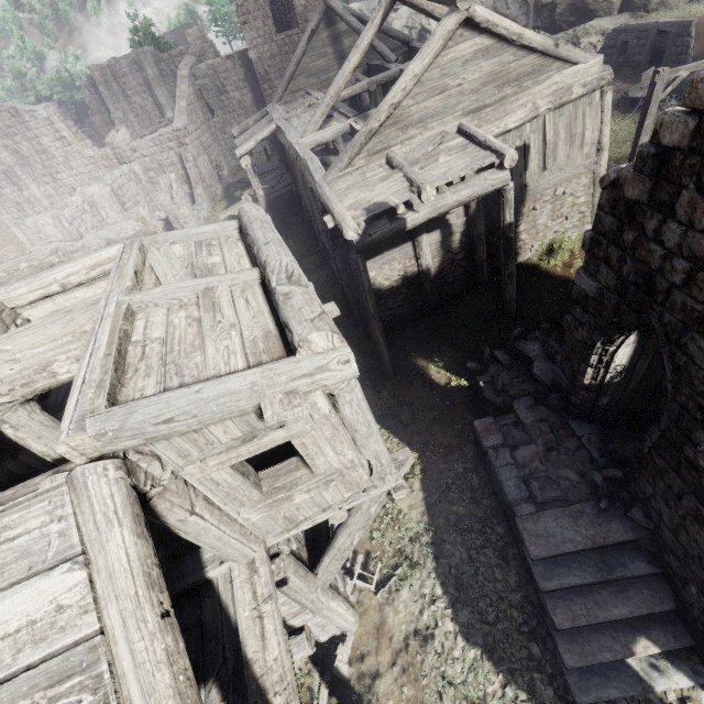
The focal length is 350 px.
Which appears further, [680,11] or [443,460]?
[680,11]

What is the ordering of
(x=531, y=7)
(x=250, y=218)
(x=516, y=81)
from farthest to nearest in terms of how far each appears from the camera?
(x=531, y=7) → (x=516, y=81) → (x=250, y=218)

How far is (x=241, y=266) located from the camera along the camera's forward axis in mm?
5555

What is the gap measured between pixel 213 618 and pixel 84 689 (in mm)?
2285

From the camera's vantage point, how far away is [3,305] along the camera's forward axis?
593cm

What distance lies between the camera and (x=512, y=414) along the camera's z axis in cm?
963

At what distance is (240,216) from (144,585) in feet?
18.6

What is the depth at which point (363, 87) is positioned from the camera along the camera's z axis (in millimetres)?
16859

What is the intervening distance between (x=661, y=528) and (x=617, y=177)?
255 inches

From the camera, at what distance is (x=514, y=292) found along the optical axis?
38.3ft

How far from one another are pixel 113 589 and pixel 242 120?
34209 mm

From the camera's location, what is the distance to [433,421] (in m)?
11.1

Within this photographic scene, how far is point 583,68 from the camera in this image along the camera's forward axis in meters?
10.3

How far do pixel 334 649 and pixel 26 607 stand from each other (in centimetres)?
761

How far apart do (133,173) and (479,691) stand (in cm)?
3380

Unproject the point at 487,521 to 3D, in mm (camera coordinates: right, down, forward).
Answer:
(3416, 4274, 8852)

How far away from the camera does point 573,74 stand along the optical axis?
10312 mm

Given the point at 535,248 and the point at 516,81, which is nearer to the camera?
the point at 516,81

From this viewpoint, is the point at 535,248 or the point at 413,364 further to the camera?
the point at 535,248

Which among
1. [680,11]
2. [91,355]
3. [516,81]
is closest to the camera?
[91,355]

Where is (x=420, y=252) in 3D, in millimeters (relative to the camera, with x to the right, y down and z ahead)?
(2359, -3416, 12078)

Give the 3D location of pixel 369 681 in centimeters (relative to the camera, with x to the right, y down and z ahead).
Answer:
(38, 728, 778)

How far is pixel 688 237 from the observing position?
15.6 feet
